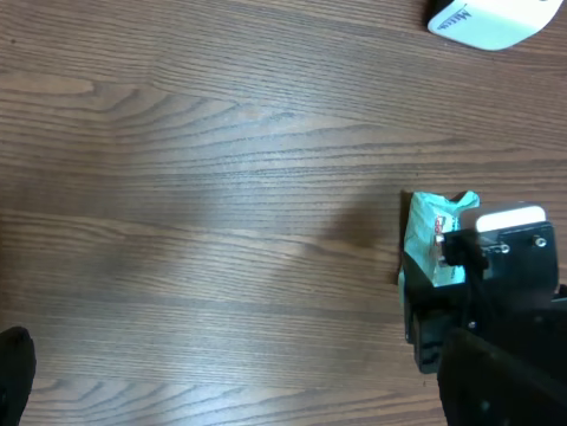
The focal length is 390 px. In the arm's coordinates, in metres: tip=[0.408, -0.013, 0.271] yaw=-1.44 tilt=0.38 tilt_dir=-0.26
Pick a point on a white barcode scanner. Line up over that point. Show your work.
White barcode scanner: at (487, 24)
Going straight down, the gripper lands at: (186, 218)
Gap right in the picture ≈ 0.266 m
Gap up in the picture ≈ 0.181 m
Picture right, in the arm's axes = (cos(yaw), sin(yaw)) = (cos(-1.44), sin(-1.44)) = (0.130, -0.991)
Picture up, in the arm's axes = (-sin(yaw), cos(yaw)) = (0.991, 0.130)
Move = gap right × picture right + gap up × picture up = 0.266 × (0.130, -0.991) + 0.181 × (0.991, 0.130) = (0.214, -0.240) m
Goal = tip + move = (0.408, -0.013) + (0.214, -0.240) = (0.622, -0.253) m
Distance to move = √(0.214² + (-0.240)²) = 0.322 m
Lined up before moving (within 0.02 m)? 0.322 ≥ 0.02, so no
